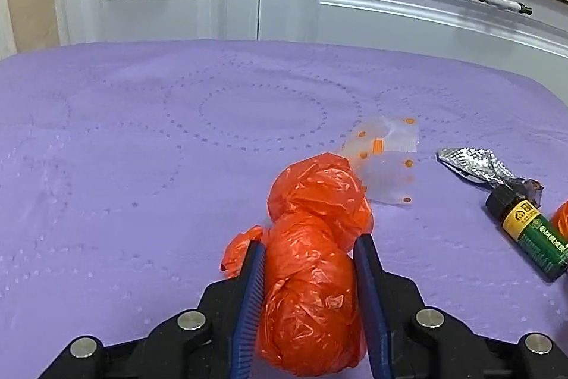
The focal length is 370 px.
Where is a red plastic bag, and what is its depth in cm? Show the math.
Position in the image: (322, 185)
Edges: (278, 176), (371, 216)
Apparent size = √((371 - 278)² + (216 - 176)²) = 101 px
Real size ≈ 3.9 cm
Depth = focal length × real size / apparent size = 370 × 3.9 / 101 = 14.3 cm
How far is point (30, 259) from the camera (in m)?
0.151
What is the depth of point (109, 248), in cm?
16.8
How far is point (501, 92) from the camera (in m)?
0.363
